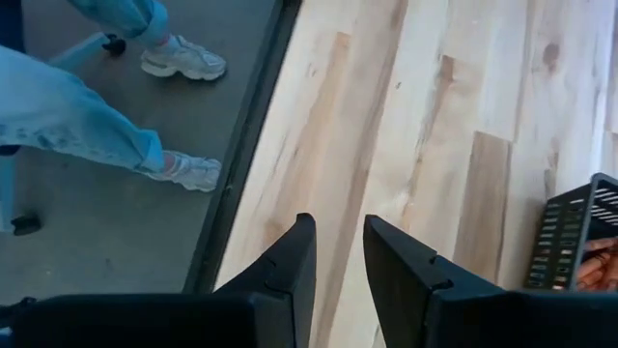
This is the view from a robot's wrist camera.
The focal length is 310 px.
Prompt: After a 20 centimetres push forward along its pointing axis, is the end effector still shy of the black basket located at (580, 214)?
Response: No.

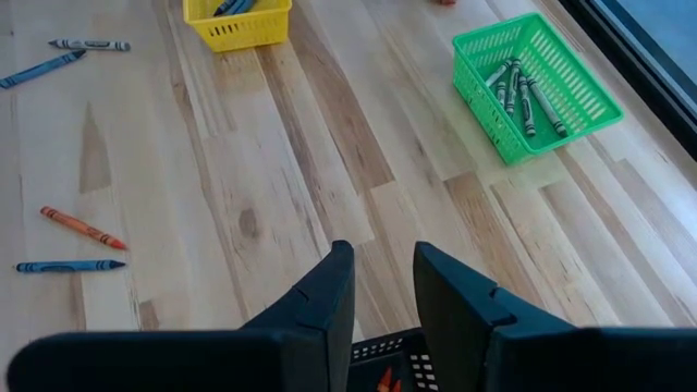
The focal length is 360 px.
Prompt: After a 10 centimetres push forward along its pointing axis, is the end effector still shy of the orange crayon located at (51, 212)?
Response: Yes.

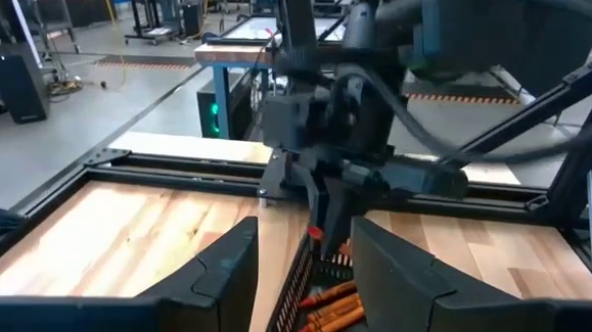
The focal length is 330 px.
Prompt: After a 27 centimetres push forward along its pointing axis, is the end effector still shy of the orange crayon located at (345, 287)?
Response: No.

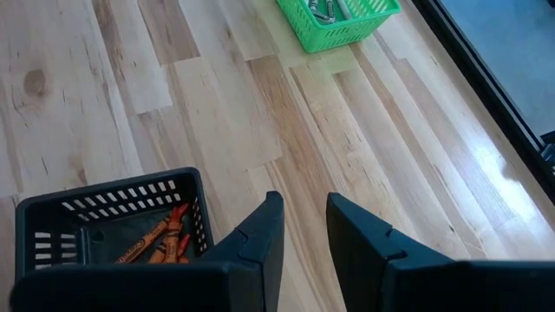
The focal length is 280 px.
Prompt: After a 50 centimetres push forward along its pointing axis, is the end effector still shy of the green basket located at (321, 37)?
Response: No.

